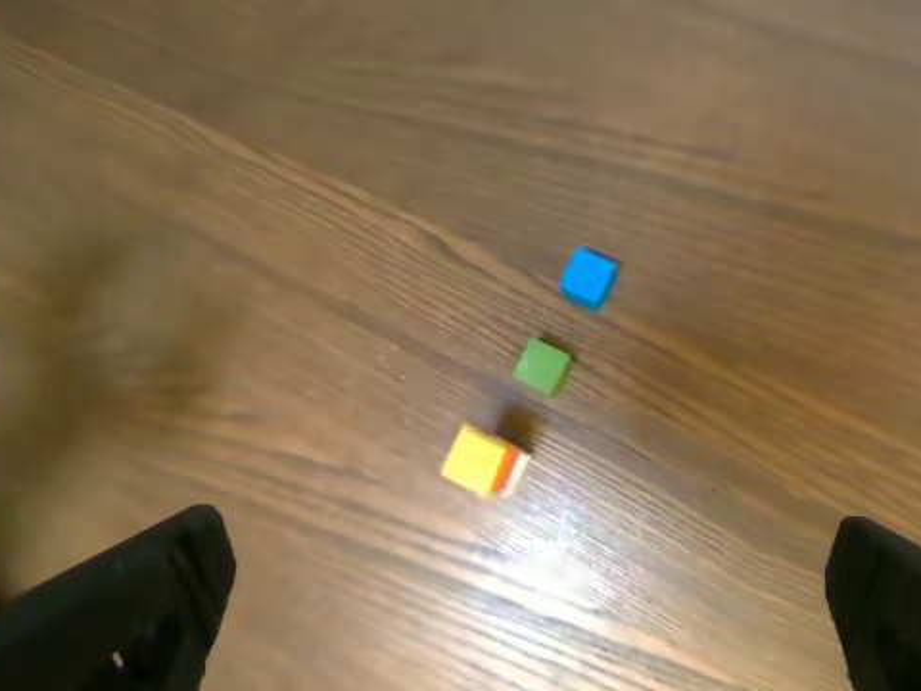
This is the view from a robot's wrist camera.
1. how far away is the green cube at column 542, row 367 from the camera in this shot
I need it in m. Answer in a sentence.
Relative to the camera, the green cube at column 542, row 367 sits at a depth of 0.364 m.
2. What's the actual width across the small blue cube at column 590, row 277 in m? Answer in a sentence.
Width-wise, the small blue cube at column 590, row 277 comes in at 0.030 m.
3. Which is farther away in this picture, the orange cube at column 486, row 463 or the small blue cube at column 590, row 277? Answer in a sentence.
Of the two, the orange cube at column 486, row 463 and the small blue cube at column 590, row 277, the farther is the small blue cube.
